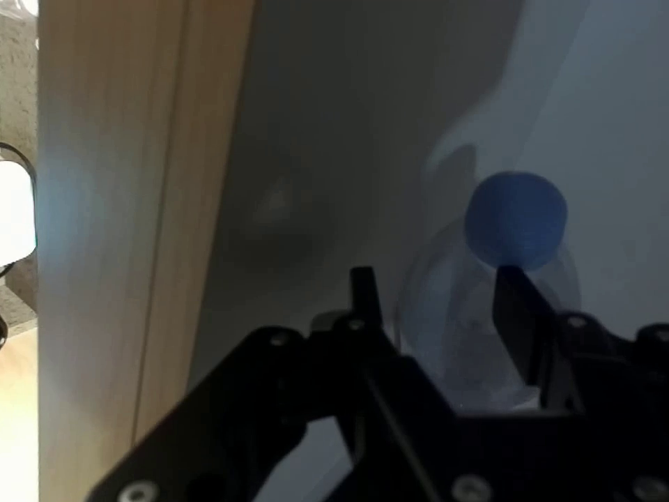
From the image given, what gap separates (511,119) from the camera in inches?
11.00

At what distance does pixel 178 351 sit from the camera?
0.129 metres

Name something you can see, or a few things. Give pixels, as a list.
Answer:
- blue cap (516, 212)
- water bottle (449, 313)

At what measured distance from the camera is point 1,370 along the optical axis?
703mm

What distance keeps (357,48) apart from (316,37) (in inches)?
0.73

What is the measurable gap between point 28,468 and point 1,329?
0.180m

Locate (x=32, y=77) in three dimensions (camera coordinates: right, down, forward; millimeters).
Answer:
(-367, -212, 633)

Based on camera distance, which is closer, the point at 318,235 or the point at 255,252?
the point at 255,252

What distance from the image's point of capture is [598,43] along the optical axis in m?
0.295

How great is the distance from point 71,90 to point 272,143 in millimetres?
55

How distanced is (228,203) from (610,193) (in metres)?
0.281

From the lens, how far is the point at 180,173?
0.112 m

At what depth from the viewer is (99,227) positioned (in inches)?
5.29

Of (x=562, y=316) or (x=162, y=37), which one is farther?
(x=562, y=316)

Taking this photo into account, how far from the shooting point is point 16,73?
0.650 meters

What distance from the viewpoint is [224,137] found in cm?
10.2

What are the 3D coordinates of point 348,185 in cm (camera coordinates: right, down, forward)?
(0.4, -1.9, 15.0)
